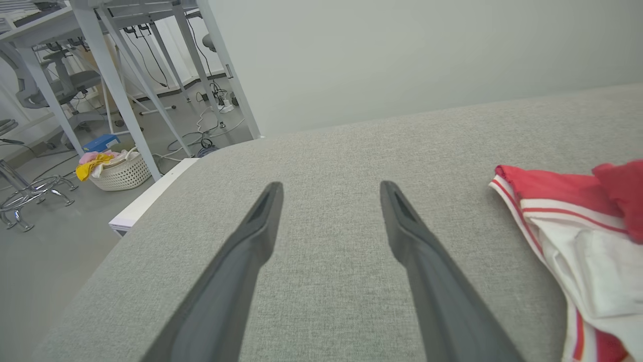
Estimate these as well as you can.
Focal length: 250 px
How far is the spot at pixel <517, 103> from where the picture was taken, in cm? Around 36.1 cm
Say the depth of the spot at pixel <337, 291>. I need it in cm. Around 18.8 cm
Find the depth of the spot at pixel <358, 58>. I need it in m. Around 0.575 m
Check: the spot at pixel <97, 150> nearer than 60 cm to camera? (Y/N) N
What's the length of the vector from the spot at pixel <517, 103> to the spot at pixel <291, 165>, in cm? Around 35.2 cm
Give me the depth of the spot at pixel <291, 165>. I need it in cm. Around 34.2 cm
